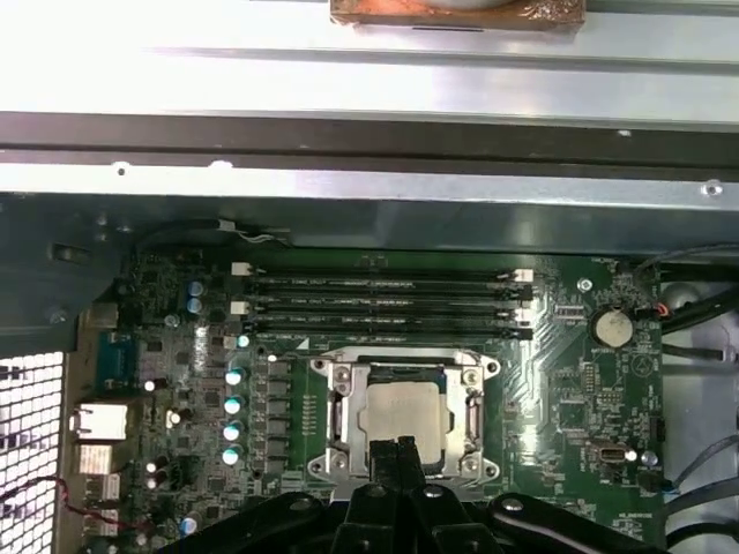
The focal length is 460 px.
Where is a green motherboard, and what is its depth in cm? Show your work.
Pixel: (281, 357)
Edge pixels: (145, 400), (661, 390)
Apparent size = √((661 − 145)² + (400 − 390)²) = 516 px
True size ≈ 28.2 cm
Distance = focal length × true size / apparent size = 460 × 28.2 / 516 = 25.1 cm
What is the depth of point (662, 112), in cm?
28.7
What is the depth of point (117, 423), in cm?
21.8
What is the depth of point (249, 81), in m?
0.283
